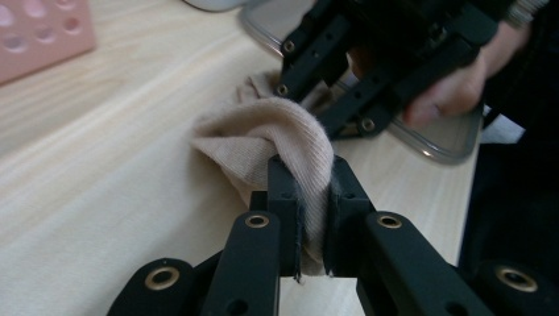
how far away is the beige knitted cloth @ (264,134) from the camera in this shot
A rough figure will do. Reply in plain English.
5 inches or so.
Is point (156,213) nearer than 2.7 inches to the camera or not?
nope
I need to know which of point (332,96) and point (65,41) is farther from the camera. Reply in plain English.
Point (332,96) is more distant.
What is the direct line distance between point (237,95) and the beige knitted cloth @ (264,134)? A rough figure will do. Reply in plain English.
roughly 4 inches
